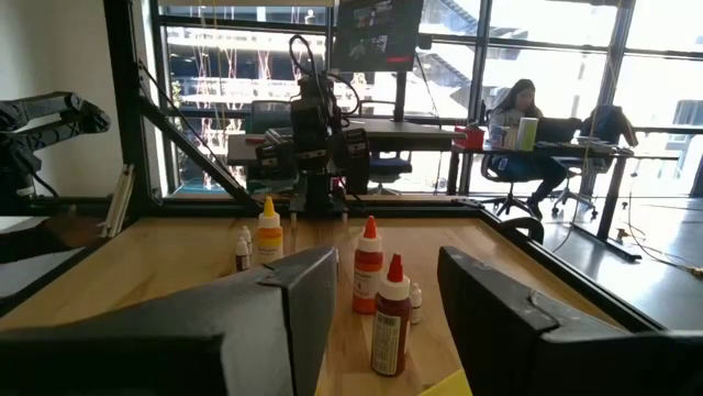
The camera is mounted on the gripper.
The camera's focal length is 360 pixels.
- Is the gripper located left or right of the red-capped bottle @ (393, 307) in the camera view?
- left
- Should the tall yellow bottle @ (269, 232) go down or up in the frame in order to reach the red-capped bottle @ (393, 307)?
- down
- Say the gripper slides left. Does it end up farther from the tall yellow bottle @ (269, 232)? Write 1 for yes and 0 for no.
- 0
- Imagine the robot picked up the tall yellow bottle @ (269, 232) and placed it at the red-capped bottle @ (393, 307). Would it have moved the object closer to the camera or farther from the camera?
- closer
